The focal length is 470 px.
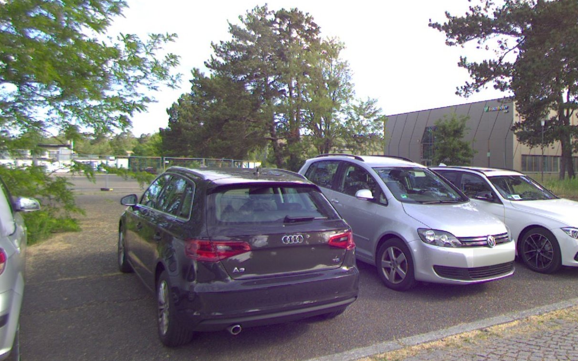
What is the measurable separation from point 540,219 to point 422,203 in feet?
6.92

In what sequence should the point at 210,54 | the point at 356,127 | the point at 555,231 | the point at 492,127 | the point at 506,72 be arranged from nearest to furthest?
the point at 555,231 < the point at 506,72 < the point at 356,127 < the point at 210,54 < the point at 492,127

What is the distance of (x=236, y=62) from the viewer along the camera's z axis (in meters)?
49.5

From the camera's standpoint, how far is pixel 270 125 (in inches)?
2131

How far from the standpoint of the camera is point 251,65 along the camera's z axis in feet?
161

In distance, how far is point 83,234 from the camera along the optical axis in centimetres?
868

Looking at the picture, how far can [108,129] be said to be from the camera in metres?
11.7

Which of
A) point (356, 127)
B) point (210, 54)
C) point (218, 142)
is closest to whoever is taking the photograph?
point (356, 127)

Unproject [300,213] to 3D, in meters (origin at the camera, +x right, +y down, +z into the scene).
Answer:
(0.11, 0.26, 3.98)

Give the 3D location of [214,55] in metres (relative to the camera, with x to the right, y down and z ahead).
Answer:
(-7.72, -12.70, 50.77)

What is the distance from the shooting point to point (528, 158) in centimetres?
7352

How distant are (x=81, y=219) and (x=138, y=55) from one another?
3510 mm

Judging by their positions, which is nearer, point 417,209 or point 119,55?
point 417,209

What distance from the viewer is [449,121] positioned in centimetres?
4800

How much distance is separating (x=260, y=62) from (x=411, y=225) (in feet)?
148

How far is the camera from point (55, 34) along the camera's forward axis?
32.1 ft

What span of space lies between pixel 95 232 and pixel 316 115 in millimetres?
36265

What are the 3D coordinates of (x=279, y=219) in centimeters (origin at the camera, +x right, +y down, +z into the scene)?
(-7, 31, 398)

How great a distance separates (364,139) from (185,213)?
149ft

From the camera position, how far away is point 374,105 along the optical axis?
4447 centimetres

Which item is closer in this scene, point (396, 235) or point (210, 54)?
point (396, 235)

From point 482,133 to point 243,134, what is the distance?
31.3 m

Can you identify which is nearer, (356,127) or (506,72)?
(506,72)
